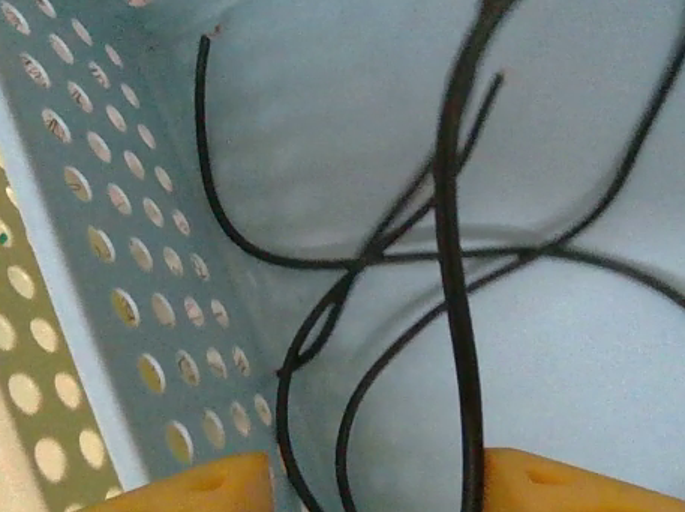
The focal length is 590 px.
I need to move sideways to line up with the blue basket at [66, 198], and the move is 6 centimeters to the left.
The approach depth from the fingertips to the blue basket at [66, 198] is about 5 centimeters.
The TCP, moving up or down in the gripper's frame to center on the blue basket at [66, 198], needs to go 3 centimeters up.
